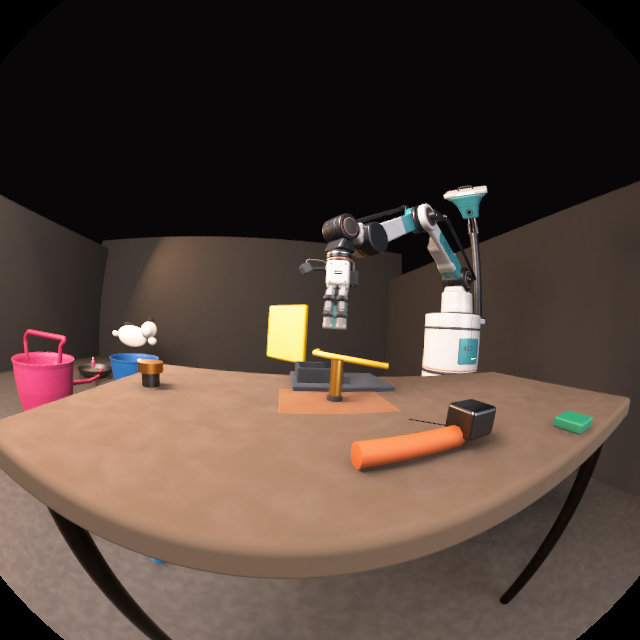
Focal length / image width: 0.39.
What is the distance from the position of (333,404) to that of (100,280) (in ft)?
19.473

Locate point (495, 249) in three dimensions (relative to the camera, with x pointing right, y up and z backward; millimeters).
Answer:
(1819, 731, -2038)

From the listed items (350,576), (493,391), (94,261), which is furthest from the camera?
(94,261)

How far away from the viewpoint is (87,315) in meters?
3.459

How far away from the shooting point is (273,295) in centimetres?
449.4

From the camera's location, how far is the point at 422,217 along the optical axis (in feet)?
2.664

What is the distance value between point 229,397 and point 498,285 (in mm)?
2579

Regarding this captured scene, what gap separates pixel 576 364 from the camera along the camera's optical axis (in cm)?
109.0

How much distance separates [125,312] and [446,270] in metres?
5.506

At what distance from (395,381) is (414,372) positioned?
3288mm

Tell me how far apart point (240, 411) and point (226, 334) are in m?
4.302

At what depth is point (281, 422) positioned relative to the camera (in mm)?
335

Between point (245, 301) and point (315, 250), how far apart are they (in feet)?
5.393

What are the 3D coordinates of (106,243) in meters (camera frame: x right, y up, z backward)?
(-4.841, 1.735, -3.929)

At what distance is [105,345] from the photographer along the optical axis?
12.828 feet

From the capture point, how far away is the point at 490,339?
211.1cm

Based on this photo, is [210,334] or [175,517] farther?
[210,334]

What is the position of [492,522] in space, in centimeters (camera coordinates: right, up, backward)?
(16.0, -18.8, -13.3)

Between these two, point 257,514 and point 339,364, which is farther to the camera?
point 339,364

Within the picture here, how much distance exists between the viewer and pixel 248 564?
0.102m

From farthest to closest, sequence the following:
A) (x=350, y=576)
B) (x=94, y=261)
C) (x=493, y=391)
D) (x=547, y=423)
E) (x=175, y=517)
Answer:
(x=94, y=261), (x=350, y=576), (x=493, y=391), (x=547, y=423), (x=175, y=517)

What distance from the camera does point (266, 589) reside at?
0.489 meters

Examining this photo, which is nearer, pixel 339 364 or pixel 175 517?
pixel 175 517
